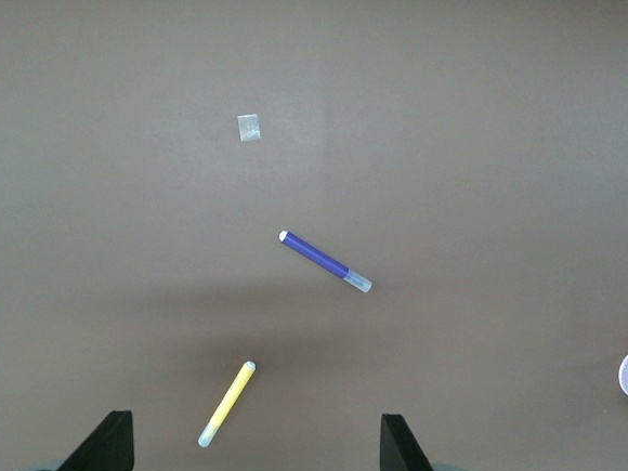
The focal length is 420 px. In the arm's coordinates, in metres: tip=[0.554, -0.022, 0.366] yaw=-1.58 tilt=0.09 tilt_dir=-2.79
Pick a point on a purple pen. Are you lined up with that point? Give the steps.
Purple pen: pixel (287, 237)
Going straight down, the gripper lands at: (267, 263)
Gap right in the image ≈ 0.027 m
Gap up in the image ≈ 0.031 m
Image right, in the arm's axes = (cos(yaw), sin(yaw)) = (cos(-1.58), sin(-1.58)) = (-0.009, -1.000)
Image up, in the arm's axes = (-sin(yaw), cos(yaw)) = (1.000, -0.009)
Move = gap right × image right + gap up × image up = 0.027 × (-0.009, -1.000) + 0.031 × (1.000, -0.009) = (0.031, -0.027) m
Target = tip + move = (0.554, -0.022) + (0.031, -0.027) = (0.585, -0.049) m
Distance to move = √(0.031² + (-0.027)²) = 0.041 m
Lined up (within 0.02 m)? 0.041 ≥ 0.02, so no
